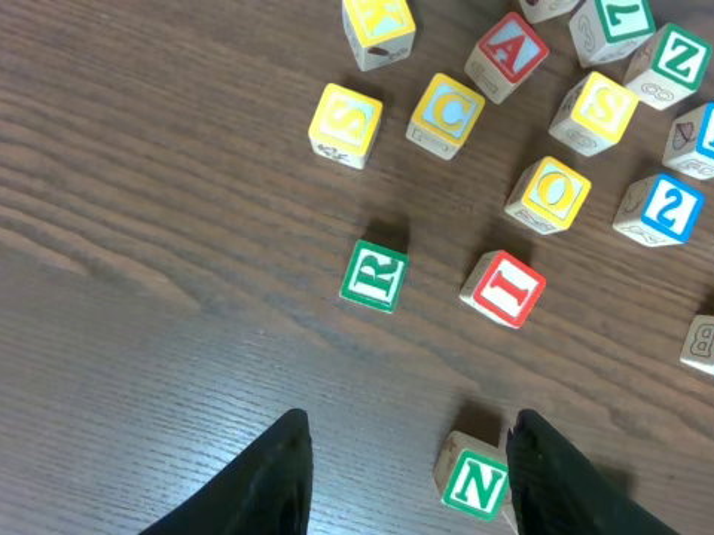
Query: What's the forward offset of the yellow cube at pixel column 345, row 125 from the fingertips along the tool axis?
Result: 17.5 centimetres more.
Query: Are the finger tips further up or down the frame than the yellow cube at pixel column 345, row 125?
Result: In the frame, the finger tips appear further down.
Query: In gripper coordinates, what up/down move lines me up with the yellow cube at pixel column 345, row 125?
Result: Move the gripper 3.0 centimetres up.
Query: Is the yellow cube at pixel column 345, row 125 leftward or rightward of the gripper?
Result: That's left.
